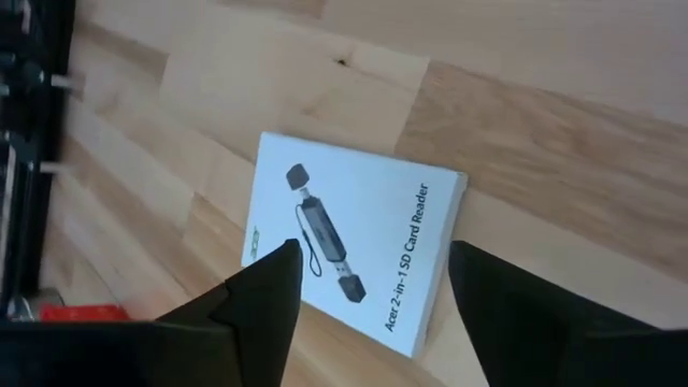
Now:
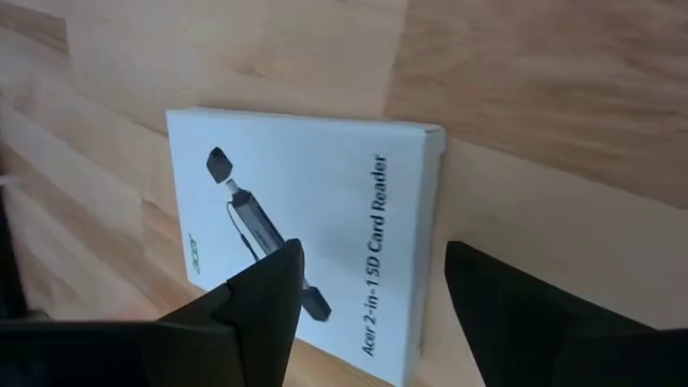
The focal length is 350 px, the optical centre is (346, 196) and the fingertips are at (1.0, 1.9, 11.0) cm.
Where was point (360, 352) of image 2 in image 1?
[383, 327]
